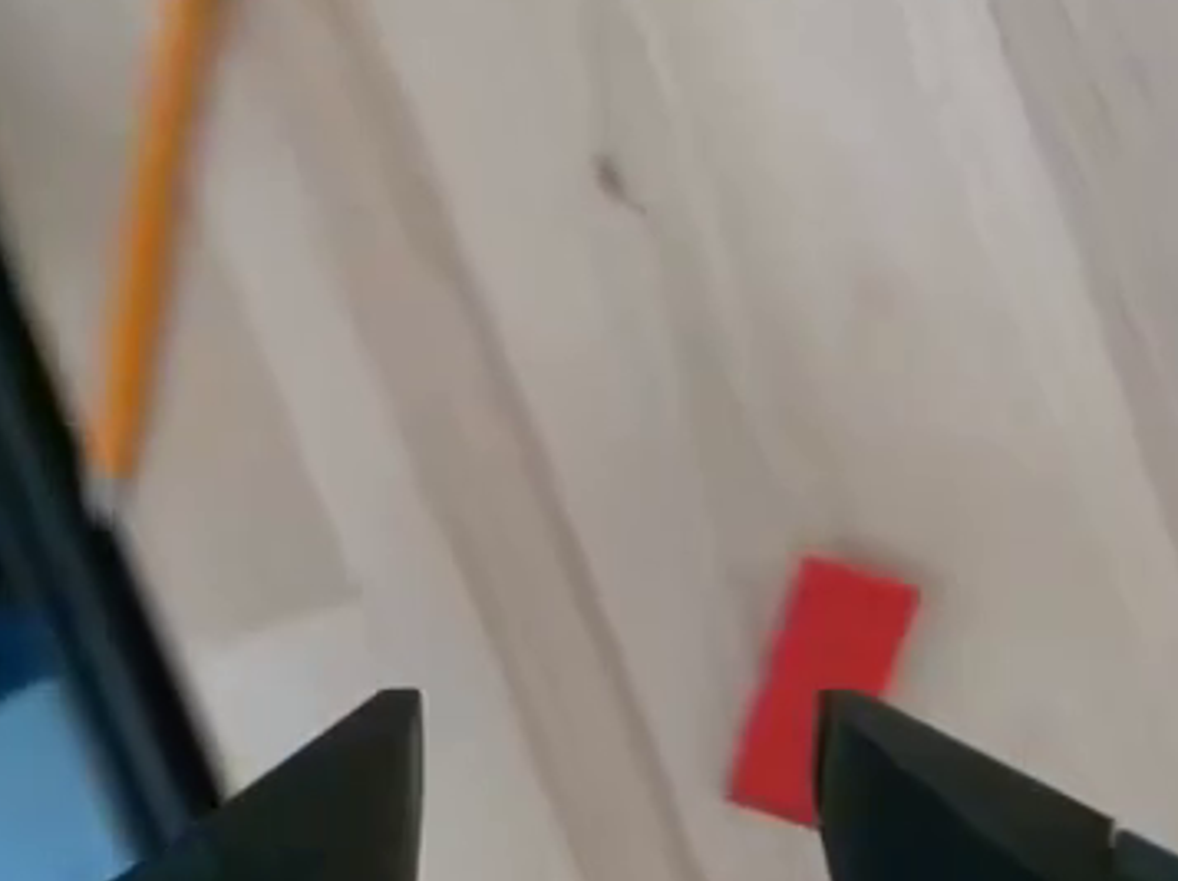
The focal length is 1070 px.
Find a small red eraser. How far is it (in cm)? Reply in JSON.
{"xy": [846, 621], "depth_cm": 18.5}
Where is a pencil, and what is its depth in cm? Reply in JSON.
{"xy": [179, 70], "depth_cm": 20.3}
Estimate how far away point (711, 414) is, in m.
0.189
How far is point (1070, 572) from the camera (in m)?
0.176
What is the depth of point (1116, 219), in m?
0.165
